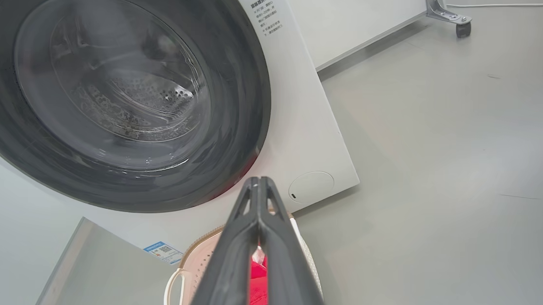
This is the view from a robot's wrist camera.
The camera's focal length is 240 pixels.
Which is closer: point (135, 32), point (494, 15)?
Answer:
point (135, 32)
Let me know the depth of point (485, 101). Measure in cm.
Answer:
around 61.5 cm
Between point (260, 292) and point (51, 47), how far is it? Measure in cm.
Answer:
around 53.1 cm
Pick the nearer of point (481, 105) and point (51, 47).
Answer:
point (51, 47)
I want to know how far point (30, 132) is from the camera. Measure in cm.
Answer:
around 40.3 cm
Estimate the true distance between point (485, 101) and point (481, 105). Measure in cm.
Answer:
around 1.6 cm
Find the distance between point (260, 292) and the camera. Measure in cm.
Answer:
around 41.9 cm
